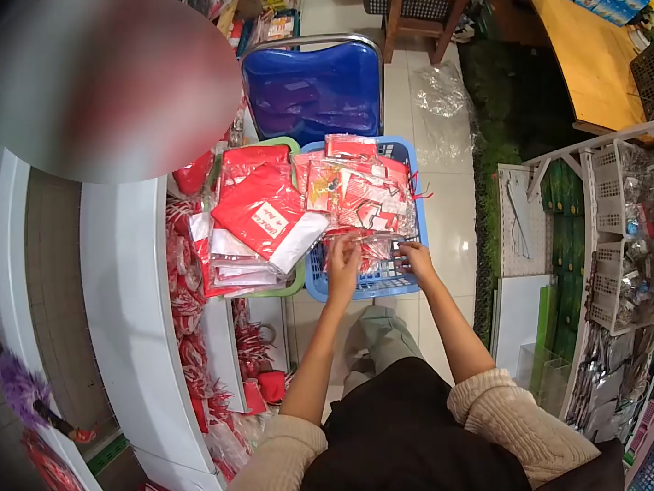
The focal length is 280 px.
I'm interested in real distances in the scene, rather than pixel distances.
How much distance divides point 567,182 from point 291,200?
3.696ft

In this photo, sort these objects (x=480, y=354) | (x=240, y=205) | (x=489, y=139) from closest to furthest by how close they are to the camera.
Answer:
(x=480, y=354)
(x=240, y=205)
(x=489, y=139)

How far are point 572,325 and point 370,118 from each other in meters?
1.315

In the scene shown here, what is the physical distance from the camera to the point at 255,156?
73.0 cm

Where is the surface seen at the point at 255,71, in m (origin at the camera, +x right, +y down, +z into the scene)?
(-0.177, -0.389, 0.542)

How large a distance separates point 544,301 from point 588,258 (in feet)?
1.365

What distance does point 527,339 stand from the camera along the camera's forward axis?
42.07 inches

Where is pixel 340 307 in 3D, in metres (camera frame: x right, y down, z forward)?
(0.021, 0.104, 0.475)

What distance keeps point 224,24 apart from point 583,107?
3.929 feet

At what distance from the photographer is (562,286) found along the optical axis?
40.03 inches

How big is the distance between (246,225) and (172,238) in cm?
27.6

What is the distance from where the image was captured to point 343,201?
2.232ft

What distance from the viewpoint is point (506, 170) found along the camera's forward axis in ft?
3.698

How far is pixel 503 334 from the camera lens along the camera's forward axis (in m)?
1.099

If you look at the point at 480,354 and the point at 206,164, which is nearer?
the point at 480,354

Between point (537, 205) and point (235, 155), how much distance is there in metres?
1.347

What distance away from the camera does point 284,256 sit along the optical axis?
0.646 m

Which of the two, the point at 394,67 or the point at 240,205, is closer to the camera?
the point at 240,205

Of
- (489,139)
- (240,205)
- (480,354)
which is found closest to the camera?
(480,354)

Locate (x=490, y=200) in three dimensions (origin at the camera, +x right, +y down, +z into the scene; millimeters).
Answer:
(762, -221, 1164)

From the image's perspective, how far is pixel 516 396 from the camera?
0.277 metres

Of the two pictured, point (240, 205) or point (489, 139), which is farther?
point (489, 139)

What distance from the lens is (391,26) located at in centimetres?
93.7
